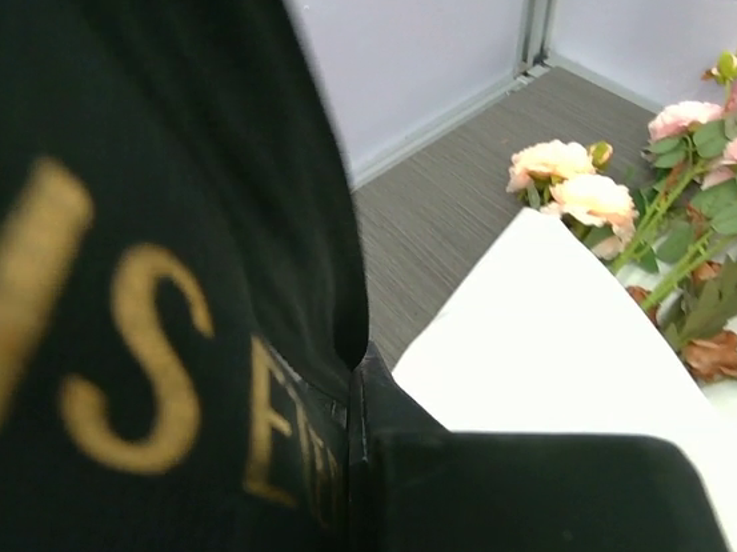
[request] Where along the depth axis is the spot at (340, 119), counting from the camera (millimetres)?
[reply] 569 mm
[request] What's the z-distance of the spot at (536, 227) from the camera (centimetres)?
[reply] 43.4 cm
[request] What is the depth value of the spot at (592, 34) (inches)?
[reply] 24.2 in
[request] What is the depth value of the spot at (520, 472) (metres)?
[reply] 0.032 m
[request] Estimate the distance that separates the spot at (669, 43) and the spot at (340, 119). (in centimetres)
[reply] 35.0 cm
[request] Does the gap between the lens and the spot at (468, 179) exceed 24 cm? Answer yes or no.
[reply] yes
